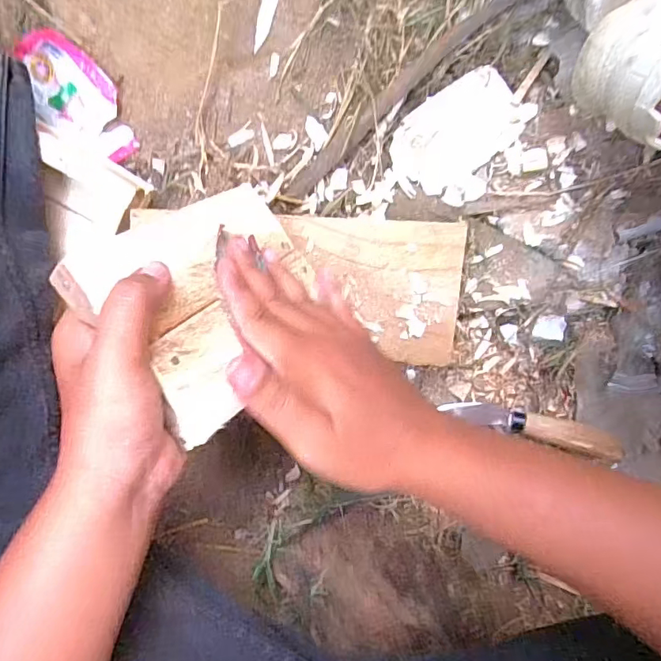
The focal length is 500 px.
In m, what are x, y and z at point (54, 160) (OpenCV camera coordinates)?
(-0.217, -0.133, 0.396)

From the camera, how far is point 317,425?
25.6 cm

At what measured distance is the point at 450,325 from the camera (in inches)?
16.33

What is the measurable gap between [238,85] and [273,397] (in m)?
0.295

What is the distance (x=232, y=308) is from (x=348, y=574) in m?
0.331

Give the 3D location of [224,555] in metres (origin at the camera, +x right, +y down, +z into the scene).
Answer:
(-0.110, 0.233, 0.521)

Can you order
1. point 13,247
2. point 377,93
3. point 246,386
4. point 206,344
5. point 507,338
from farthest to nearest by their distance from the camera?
point 507,338
point 377,93
point 13,247
point 206,344
point 246,386

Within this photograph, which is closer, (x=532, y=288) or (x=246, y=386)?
(x=246, y=386)

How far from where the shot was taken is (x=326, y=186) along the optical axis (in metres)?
0.451

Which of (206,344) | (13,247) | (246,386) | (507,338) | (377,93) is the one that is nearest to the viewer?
(246,386)

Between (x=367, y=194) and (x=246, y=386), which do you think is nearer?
(x=246, y=386)

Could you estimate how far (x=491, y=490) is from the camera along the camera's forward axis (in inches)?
9.98

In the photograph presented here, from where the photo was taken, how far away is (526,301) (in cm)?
46.6

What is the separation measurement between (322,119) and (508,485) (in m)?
0.330

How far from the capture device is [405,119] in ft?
1.448

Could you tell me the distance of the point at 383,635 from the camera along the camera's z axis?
513 millimetres

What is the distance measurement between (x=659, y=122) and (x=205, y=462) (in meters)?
0.473

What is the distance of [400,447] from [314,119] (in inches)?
11.78

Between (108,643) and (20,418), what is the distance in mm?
147

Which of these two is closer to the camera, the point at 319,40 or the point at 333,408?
the point at 333,408

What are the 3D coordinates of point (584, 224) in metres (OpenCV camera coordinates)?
(0.228, -0.095, 0.453)

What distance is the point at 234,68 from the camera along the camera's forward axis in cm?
41.2

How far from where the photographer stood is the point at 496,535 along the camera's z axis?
0.835ft
